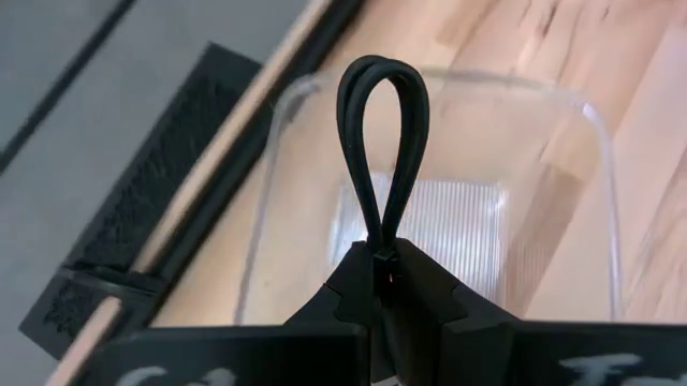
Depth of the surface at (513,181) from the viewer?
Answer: The camera is 10.0 inches from the surface at (513,181).
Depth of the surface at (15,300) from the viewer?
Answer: The camera is 45.9 inches from the surface at (15,300).
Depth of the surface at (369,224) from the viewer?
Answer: The camera is 3.8 inches from the surface at (369,224).
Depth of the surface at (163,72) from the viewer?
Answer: The camera is 51.4 inches from the surface at (163,72).
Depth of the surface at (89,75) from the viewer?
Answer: The camera is 53.2 inches from the surface at (89,75).
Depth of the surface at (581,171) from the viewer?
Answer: The camera is 9.9 inches from the surface at (581,171).
